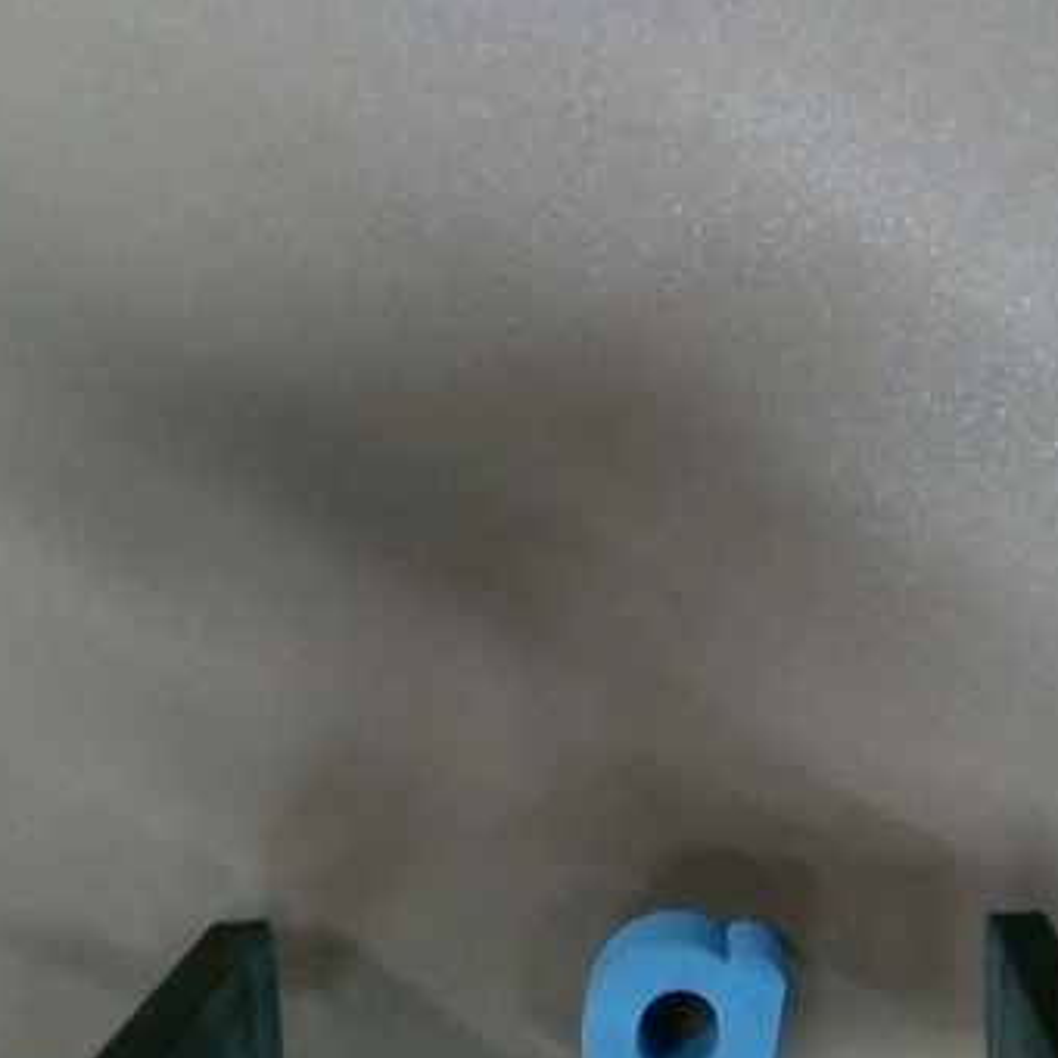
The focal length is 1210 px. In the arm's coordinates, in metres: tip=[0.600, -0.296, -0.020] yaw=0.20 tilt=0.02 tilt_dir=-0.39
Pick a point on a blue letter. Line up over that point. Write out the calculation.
Blue letter: pixel (683, 1019)
Where the gripper would land: (633, 934)
Gap right in the image ~ 0.006 m
Gap up in the image ~ -0.003 m
Image right, in the arm's axes = (cos(yaw), sin(yaw)) = (cos(0.20), sin(0.20)) = (0.980, 0.199)
Image up, in the arm's axes = (-sin(yaw), cos(yaw)) = (-0.199, 0.980)
Move = gap right * image right + gap up * image up = 0.006 * (0.980, 0.199) + (-0.003) * (-0.199, 0.980) = (0.006, -0.002) m
New position = tip + move = (0.600, -0.296) + (0.006, -0.002) = (0.606, -0.298) m
Length of the move = sqrt(0.006**2 + (-0.002)**2) = 0.006 m
Lined up before moving (within 0.02 m)? 0.006 < 0.02, so yes
